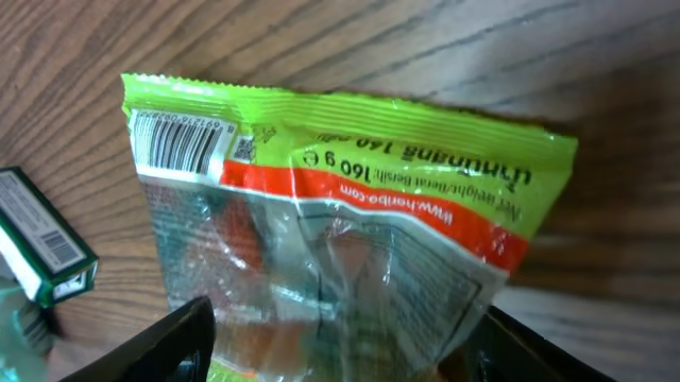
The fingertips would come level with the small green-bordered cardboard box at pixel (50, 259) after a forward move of 0.095 m.
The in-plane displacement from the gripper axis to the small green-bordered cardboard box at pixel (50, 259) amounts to 0.172 m left and 0.052 m down.
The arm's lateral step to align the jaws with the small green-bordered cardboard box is 0.172 m left.
